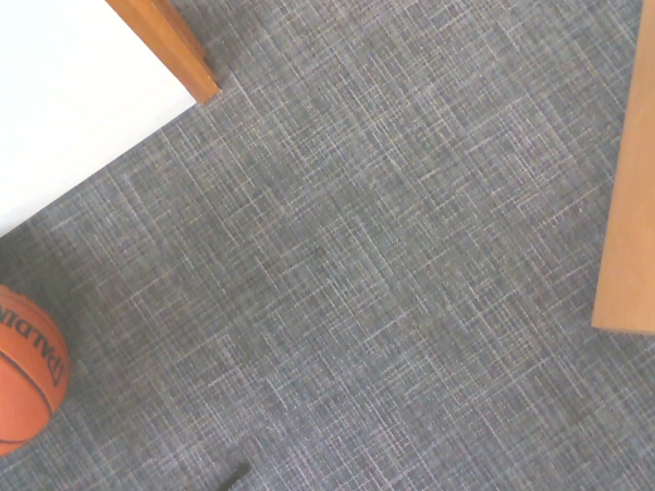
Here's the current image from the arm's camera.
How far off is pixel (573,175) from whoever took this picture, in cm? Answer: 109.0 cm
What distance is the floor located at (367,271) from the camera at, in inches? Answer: 43.2 in
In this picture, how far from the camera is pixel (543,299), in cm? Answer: 107.6 cm
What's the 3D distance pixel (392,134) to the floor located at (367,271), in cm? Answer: 20.4 cm
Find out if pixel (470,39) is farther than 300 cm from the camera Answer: No
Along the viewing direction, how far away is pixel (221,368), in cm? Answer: 109.6 cm
